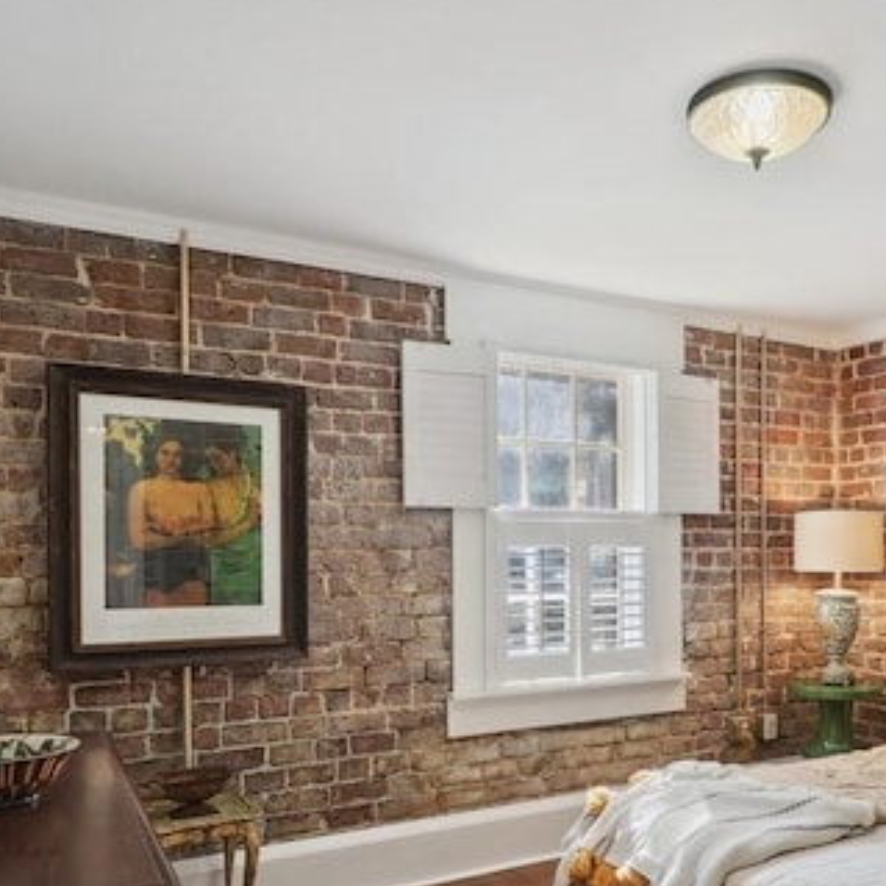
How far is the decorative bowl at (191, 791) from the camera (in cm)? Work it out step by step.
Opposite edges: (159, 787), (232, 776)
Actual span ≈ 24.6 cm
Apparent span = √((232 - 159)² + (787 - 776)²) = 74 px
Focal length ≈ 950 px
Depth = focal length × actual span / apparent span = 950 × 24.6 / 74 = 315.8 cm
